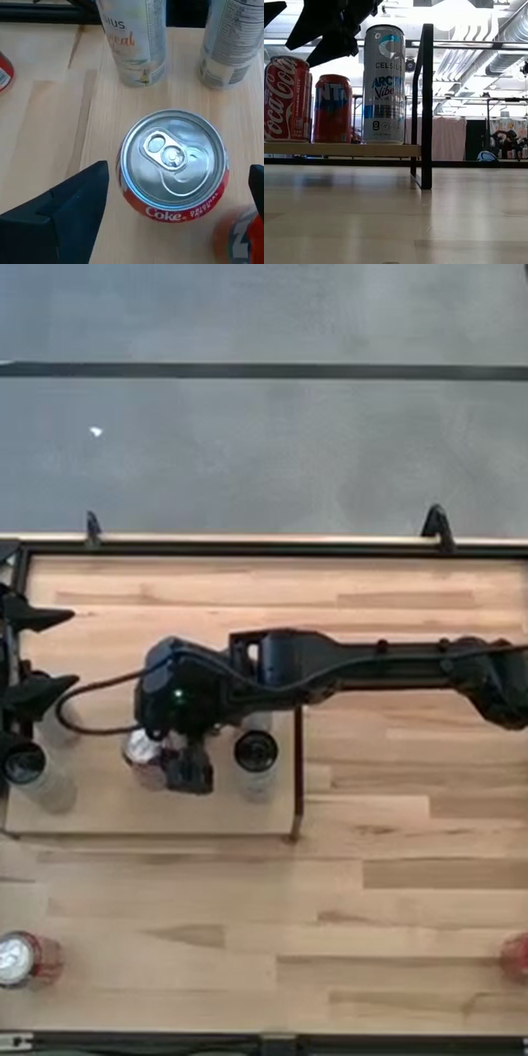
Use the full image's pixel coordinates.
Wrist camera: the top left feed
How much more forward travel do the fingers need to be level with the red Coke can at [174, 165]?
about 1.3 centimeters

